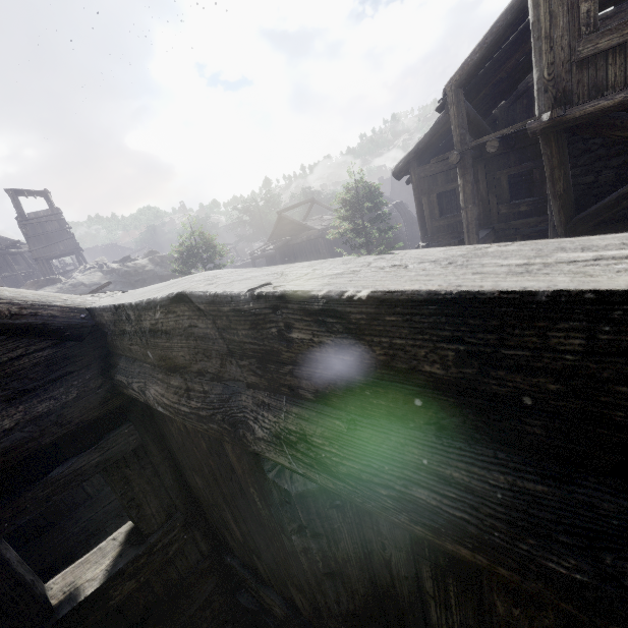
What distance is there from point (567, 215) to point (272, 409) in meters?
9.49

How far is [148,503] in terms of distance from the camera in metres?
2.98

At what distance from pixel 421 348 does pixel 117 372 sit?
2380mm

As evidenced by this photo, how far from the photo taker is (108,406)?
2.59 metres

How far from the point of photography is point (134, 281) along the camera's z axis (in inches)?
975

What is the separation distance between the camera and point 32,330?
7.10 ft

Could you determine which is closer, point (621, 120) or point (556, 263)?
point (556, 263)

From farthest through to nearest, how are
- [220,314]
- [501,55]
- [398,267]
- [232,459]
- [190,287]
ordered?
[501,55] → [232,459] → [190,287] → [220,314] → [398,267]

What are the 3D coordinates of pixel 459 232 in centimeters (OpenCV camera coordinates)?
(559, -313, 1244)

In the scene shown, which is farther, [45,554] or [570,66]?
[570,66]

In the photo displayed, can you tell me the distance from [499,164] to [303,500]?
41.9 feet

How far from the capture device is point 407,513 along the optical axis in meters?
0.84

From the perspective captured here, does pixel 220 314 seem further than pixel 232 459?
No

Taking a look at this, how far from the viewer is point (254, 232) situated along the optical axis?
5997cm

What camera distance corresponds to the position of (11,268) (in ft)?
108

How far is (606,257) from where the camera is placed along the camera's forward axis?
582 mm

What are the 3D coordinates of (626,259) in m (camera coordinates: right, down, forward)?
(0.53, -0.09, 0.55)

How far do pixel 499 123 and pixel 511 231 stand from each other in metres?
6.39

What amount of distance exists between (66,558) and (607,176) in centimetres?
1244

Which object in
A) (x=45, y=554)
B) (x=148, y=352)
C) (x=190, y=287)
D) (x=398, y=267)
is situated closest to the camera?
(x=398, y=267)

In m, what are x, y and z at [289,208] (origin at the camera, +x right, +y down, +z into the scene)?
(-2.50, -10.90, 33.58)

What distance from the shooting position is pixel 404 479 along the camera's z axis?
812mm

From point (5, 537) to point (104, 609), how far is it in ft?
7.90
